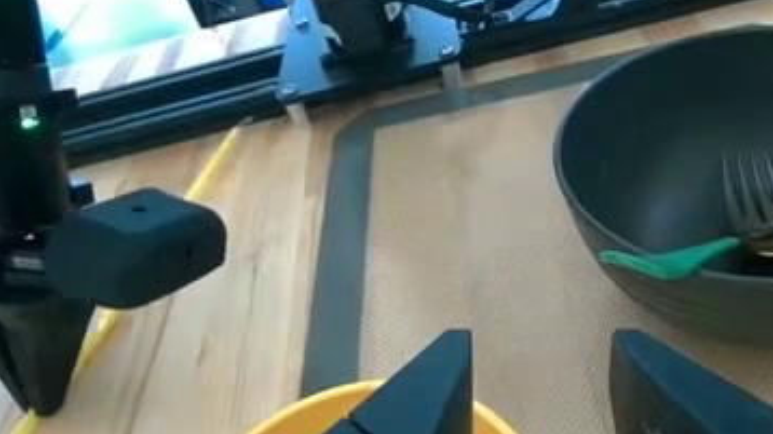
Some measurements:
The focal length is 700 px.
The left-right offset of the green-handled spoon seen at (672, 266) with respect to the end effector is two inches to the right.
The green-handled spoon seen at (672, 266) lies ahead of the gripper tips, along the gripper axis, by four inches.
